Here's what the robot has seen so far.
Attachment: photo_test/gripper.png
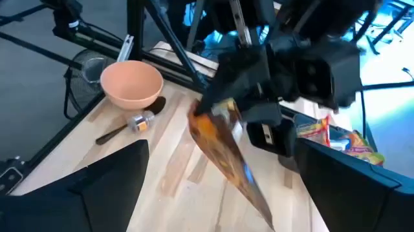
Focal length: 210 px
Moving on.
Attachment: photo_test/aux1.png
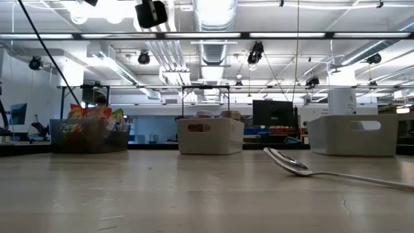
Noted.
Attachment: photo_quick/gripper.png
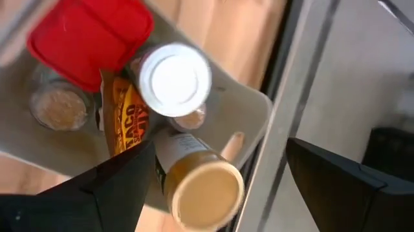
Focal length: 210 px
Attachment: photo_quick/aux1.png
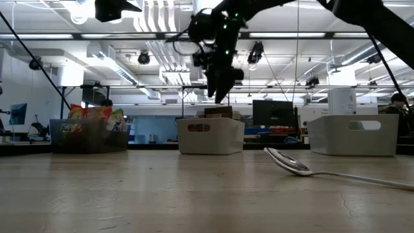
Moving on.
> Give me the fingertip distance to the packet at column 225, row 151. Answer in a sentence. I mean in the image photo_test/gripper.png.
Measured from the fingertips, the packet at column 225, row 151 is 4.7 centimeters away.
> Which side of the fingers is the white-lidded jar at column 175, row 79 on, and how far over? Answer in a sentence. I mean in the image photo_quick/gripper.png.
The side-to-side move that centers the gripper on the white-lidded jar at column 175, row 79 is 2.9 centimeters left.
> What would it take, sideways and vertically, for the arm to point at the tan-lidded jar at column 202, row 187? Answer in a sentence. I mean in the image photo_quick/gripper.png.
For a straight-on approach to the tan-lidded jar at column 202, row 187, shift the end effector 1.3 centimeters left and 4.5 centimeters down.
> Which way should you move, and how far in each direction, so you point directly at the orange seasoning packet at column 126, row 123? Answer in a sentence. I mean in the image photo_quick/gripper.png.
For the TCP to aim directly at the orange seasoning packet at column 126, row 123, the required in-plane correction is 6.4 centimeters left and 0.1 centimeters up.
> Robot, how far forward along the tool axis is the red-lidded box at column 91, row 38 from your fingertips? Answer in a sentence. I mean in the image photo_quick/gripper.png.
For the fingertips to be even with the red-lidded box at column 91, row 38, the arm must advance 3.7 centimeters.
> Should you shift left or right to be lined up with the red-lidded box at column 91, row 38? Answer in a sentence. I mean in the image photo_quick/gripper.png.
With the gripper as reference, the red-lidded box at column 91, row 38 sits to the left.
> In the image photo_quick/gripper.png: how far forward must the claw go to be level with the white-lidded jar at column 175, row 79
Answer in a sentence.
The approach depth from the fingertips to the white-lidded jar at column 175, row 79 is about 3.1 centimeters.
